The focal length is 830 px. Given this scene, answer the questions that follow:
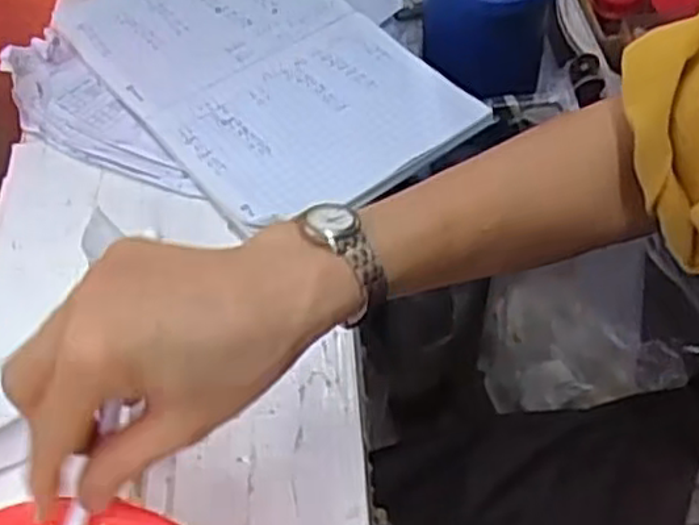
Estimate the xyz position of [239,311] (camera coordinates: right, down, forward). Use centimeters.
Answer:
(-4.2, 1.8, 31.8)

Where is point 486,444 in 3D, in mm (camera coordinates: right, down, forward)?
(83, 110, 534)

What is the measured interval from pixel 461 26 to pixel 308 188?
0.644 ft

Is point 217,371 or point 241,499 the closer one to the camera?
point 217,371

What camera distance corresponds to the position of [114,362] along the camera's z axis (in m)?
0.30

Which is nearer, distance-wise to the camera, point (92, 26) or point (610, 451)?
point (610, 451)

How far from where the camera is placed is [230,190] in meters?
0.56

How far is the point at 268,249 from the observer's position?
13.46 inches

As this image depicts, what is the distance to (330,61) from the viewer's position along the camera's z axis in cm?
63.4

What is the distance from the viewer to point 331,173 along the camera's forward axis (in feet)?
1.86

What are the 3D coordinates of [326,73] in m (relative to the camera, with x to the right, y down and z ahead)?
(-0.018, -0.145, 0.624)

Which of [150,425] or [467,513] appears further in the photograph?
[467,513]

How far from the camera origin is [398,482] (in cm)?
54.2

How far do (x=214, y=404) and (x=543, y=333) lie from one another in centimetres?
49.8

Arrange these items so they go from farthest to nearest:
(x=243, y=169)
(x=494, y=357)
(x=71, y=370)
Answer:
(x=494, y=357)
(x=243, y=169)
(x=71, y=370)

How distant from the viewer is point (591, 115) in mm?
406

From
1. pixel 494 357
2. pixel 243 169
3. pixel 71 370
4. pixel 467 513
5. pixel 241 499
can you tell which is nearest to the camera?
pixel 71 370

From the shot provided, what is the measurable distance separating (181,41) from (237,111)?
99mm

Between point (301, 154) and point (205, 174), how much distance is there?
0.225 ft

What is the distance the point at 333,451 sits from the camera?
0.46 meters

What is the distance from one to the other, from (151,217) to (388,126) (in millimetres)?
179

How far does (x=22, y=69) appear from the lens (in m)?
0.62

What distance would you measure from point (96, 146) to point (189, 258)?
285mm
